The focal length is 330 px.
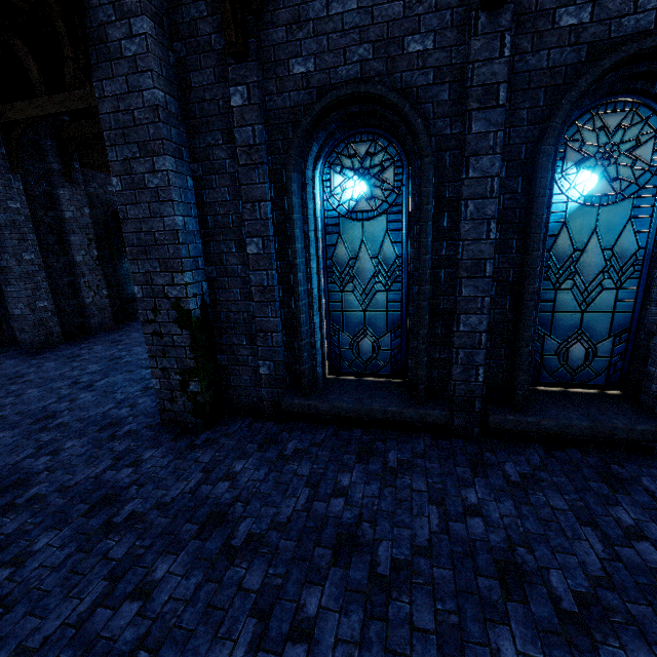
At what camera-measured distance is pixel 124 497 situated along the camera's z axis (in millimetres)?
4086

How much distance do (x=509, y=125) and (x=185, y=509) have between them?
5879mm

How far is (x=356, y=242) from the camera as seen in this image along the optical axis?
16.3ft

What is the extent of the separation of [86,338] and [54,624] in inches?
440

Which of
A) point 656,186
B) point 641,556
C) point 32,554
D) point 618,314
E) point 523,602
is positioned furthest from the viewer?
point 618,314

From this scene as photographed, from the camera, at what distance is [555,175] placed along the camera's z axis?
4.18m

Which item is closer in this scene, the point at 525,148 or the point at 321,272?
the point at 525,148

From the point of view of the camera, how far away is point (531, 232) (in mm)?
3885

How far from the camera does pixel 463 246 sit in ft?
13.9

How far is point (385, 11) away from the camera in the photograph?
12.6 feet

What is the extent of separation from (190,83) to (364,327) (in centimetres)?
428

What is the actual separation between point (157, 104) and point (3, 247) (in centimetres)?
915

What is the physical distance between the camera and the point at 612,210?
414 cm

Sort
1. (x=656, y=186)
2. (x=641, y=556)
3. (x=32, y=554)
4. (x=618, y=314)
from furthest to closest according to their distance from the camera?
(x=618, y=314), (x=656, y=186), (x=32, y=554), (x=641, y=556)

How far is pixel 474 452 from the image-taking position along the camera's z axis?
462cm

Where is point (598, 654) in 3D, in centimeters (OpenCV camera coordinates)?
(195, 235, 237)

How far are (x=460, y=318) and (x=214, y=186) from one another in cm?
403

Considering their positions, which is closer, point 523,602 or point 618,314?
point 523,602

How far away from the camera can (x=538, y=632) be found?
2.51 metres

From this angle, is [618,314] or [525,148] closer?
[525,148]

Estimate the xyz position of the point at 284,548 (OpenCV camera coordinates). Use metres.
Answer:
(-0.44, 2.21, 3.30)

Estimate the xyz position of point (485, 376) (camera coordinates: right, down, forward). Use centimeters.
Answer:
(222, 68, 466)

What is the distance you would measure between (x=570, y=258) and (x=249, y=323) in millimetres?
4674
